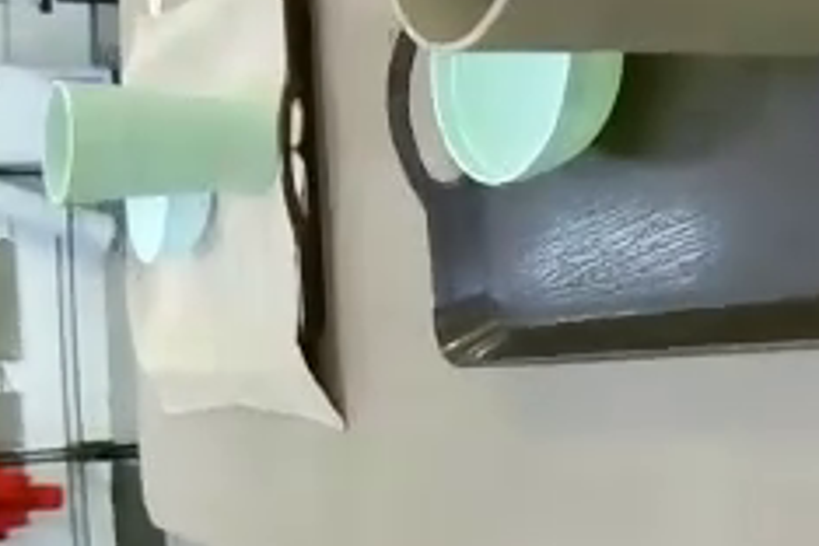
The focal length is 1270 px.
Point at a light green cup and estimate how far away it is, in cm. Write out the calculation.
Position in the image: (120, 141)
Edge pixels: (162, 92), (162, 194)
Size in the image = 194 - 92 = 102 px
True size ≈ 7.1 cm
Depth = focal length · true size / size in the image = 1270 · 7.1 / 102 = 88.4 cm
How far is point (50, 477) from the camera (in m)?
4.223
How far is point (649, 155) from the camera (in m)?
0.549
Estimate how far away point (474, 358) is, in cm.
64.4
